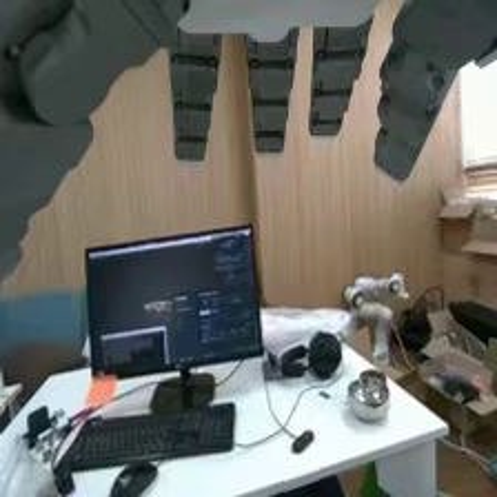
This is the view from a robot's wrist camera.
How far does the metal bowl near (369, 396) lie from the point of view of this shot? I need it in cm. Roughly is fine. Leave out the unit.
81
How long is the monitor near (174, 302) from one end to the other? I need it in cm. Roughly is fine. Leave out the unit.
53
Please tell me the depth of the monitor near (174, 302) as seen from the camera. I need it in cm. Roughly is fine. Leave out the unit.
97
